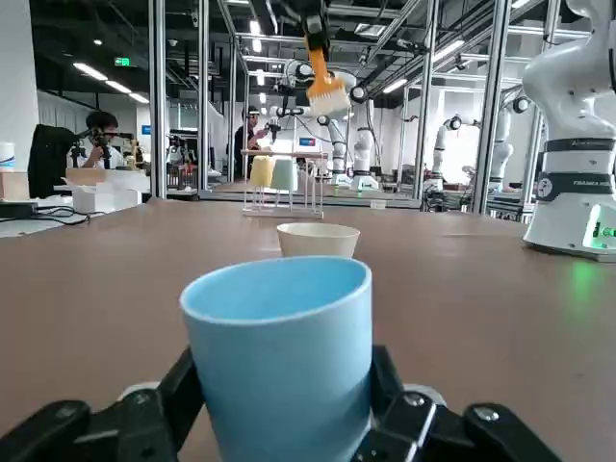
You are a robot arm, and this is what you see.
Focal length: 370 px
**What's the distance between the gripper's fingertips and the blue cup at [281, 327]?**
About 0.060 metres.

